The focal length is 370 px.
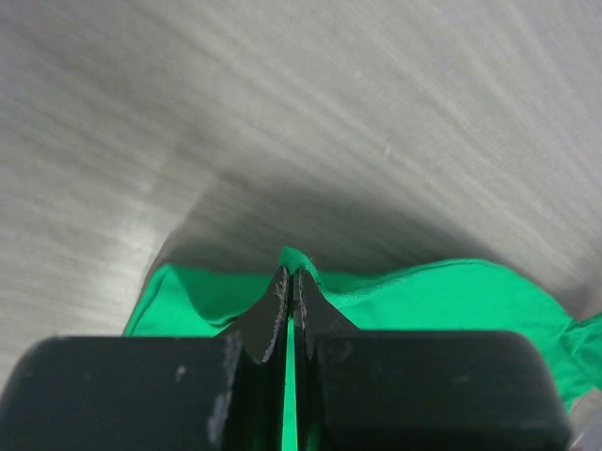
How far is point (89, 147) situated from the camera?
17.1cm

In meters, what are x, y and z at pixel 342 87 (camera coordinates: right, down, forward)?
(0.023, -0.079, 0.209)

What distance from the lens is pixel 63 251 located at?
183 millimetres

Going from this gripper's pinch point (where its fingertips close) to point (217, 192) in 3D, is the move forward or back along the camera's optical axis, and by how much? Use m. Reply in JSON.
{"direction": "forward", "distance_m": 0.054}

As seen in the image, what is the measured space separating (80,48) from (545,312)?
43.2 cm

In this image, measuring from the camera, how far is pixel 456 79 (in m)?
0.237

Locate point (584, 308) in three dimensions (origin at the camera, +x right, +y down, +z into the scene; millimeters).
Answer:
(337, 97, 435)

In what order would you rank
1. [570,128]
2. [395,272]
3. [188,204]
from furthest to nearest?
[570,128]
[395,272]
[188,204]

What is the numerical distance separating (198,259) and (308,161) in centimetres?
8.6

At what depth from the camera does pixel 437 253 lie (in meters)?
0.293

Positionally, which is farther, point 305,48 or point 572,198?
point 572,198

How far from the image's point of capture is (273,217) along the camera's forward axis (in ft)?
0.730

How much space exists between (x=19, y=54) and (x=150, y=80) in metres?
0.050

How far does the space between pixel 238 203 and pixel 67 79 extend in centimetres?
9.8

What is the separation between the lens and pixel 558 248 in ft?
1.185

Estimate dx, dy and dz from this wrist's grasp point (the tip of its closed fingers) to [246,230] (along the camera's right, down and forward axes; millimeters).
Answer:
(-29, -16, 70)

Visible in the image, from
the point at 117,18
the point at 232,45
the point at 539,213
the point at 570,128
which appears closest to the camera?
the point at 117,18

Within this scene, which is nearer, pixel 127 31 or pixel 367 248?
pixel 127 31

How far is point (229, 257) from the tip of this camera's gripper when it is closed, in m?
0.083

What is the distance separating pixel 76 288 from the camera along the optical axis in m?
0.193

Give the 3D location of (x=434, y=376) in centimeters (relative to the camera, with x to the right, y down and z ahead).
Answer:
(1.1, 1.3, 3.2)

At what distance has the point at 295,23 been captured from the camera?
0.186 m

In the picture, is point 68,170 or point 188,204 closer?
point 68,170

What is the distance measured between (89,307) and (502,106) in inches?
11.69

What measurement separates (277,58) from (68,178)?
118mm

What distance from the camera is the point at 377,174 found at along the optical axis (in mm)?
241

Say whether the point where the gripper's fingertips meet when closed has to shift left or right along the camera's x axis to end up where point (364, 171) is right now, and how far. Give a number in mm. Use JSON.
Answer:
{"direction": "right", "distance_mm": 43}
